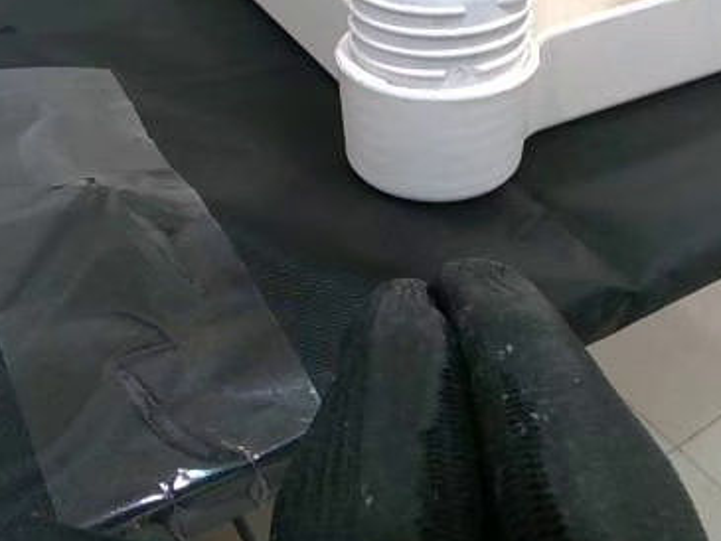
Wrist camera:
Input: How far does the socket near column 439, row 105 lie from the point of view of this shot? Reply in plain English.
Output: As far as I can tell, the socket near column 439, row 105 is 7.1 inches from the camera.
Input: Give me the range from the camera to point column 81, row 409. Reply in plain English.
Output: Measured from the camera, point column 81, row 409 is 6.0 inches away.
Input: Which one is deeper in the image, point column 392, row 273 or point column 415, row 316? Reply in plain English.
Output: Between point column 415, row 316 and point column 392, row 273, the greater distance from the camera belongs to point column 392, row 273.
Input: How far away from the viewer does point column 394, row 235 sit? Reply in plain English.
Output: The photo places point column 394, row 235 at a depth of 7.6 inches.
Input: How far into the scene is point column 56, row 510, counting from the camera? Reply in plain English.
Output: Seen from the camera, point column 56, row 510 lies at a depth of 5.4 inches.
